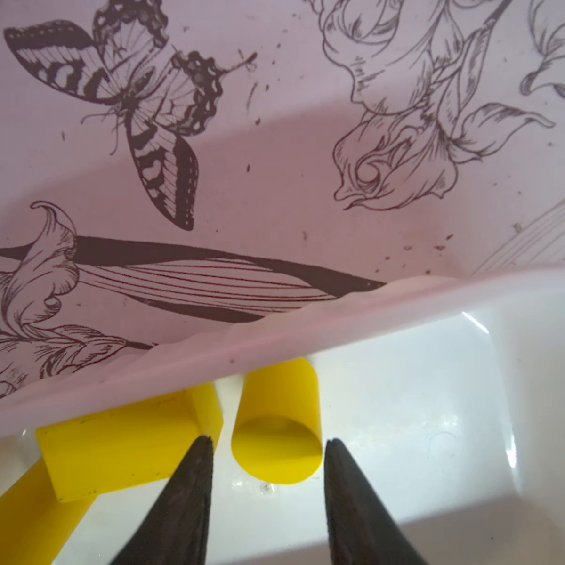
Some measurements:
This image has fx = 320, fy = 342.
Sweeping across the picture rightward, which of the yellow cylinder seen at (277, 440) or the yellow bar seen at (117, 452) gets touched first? the yellow bar
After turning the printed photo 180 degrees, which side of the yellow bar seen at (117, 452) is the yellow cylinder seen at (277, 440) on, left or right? left
